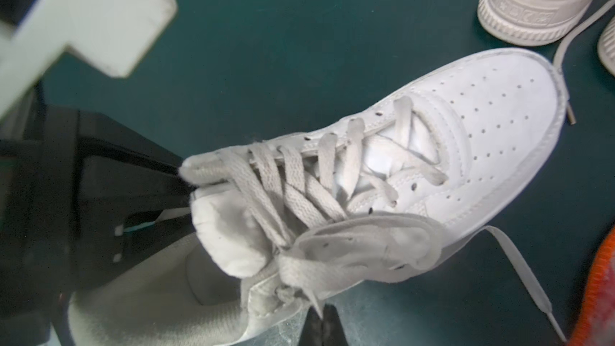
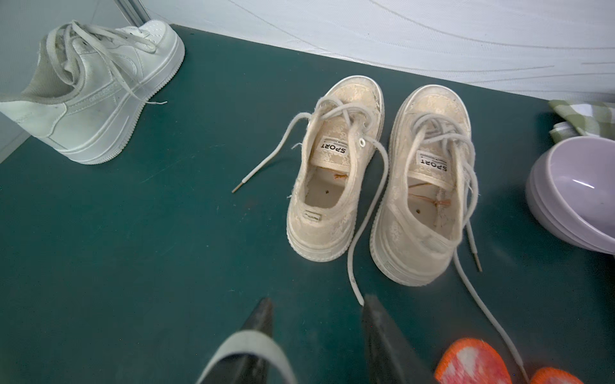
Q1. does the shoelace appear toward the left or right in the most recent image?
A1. left

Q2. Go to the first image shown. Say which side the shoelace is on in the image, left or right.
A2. right

